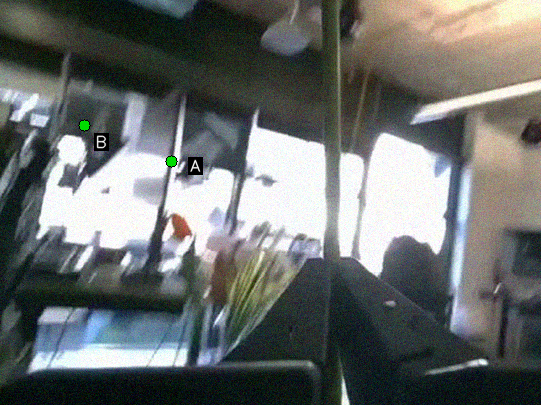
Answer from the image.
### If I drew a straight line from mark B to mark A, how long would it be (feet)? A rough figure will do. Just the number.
8

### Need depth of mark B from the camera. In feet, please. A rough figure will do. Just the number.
11

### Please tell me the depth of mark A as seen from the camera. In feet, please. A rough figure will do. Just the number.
3

